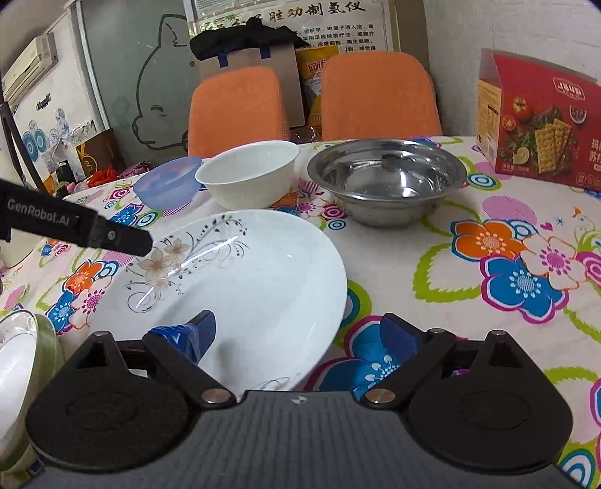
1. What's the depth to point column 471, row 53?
59.0 cm.
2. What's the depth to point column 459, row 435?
3.8 cm.
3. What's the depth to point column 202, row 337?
11.4 cm.
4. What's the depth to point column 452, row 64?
75.9 cm.
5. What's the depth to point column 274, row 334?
15.3 cm.
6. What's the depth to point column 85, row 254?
29.2 cm.
